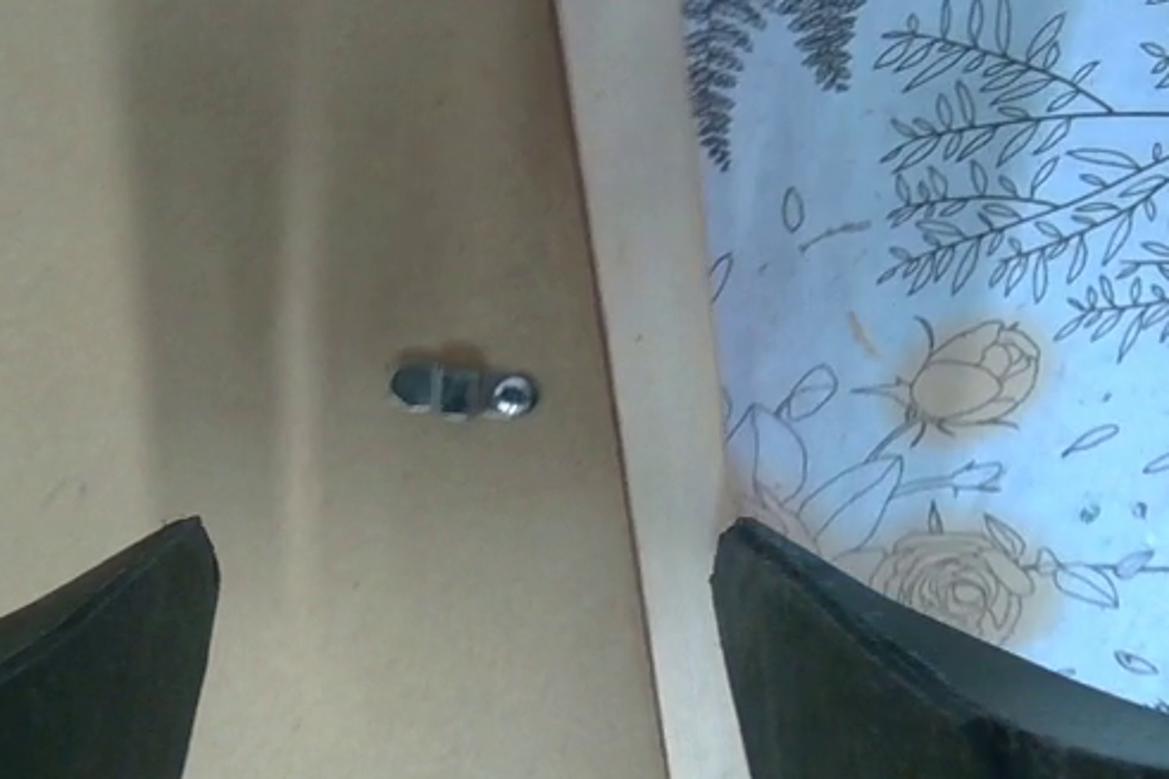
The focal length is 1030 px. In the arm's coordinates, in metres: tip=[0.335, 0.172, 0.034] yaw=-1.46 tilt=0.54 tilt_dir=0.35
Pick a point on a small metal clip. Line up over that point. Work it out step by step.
Small metal clip: at (446, 391)
Spot straight below the gripper: (487, 463)
Gap right in the picture ~ -0.007 m
Gap up in the picture ~ 0.013 m
Picture right, in the arm's axes = (cos(yaw), sin(yaw)) = (cos(-1.46), sin(-1.46)) = (0.111, -0.994)
Picture up, in the arm's axes = (-sin(yaw), cos(yaw)) = (0.994, 0.111)
Move = gap right * picture right + gap up * picture up = -0.007 * (0.111, -0.994) + 0.013 * (0.994, 0.111) = (0.012, 0.008) m
Target = tip + move = (0.335, 0.172) + (0.012, 0.008) = (0.347, 0.180) m
Length of the move = sqrt(0.012**2 + 0.008**2) = 0.014 m
Lined up before moving (within 0.02 m)? 0.014 < 0.02, so yes
